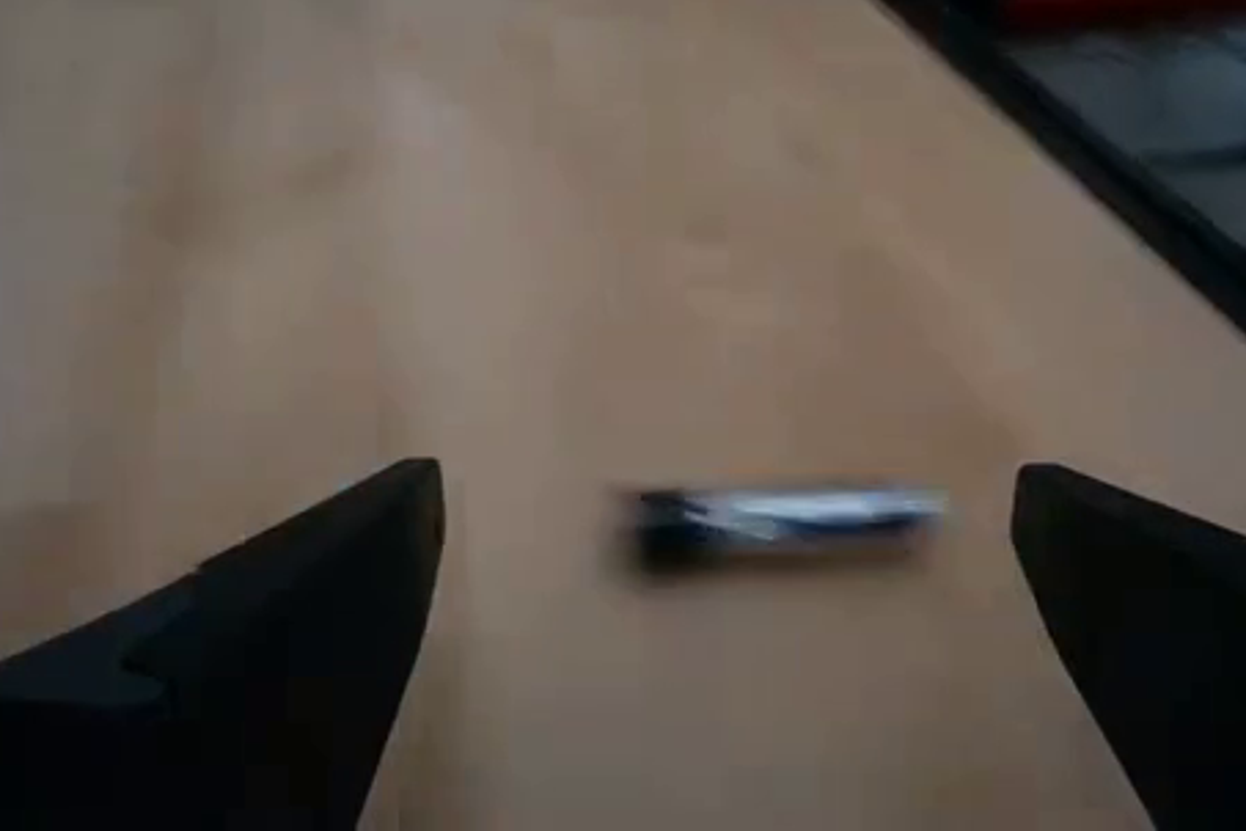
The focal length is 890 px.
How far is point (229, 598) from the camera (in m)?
0.069
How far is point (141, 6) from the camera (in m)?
0.255
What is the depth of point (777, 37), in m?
0.255
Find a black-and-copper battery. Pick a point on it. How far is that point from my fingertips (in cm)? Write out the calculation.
Where the fingertips would meet: at (730, 500), depth ≈ 11.0 cm
Black-and-copper battery: at (700, 526), depth ≈ 12.7 cm
Ahead = object depth − fingertip depth = 12.7 − 11.0 = 1.7 cm
Right of the fingertips ≈ -0.3 cm
Down from the fingertips ≈ 0.7 cm
Distance = √(ahead² + right² + down²) = √(1.7² + (-0.3)² + 0.7²) = 1.9 cm
